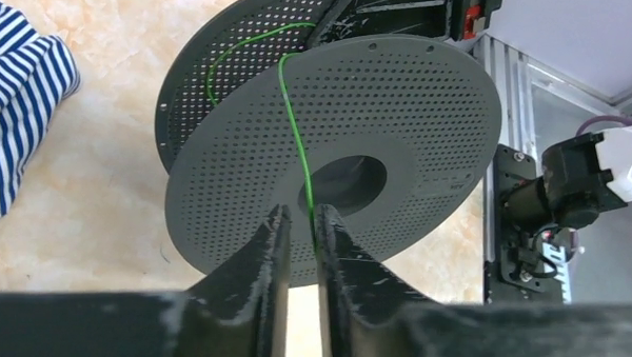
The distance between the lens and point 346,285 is 84 millimeters.
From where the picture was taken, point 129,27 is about 493 millimeters away.
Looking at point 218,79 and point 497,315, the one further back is point 218,79.
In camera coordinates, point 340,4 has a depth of 238 millimeters.
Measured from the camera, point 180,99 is 255 millimeters away.
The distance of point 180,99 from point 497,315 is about 246 millimeters.
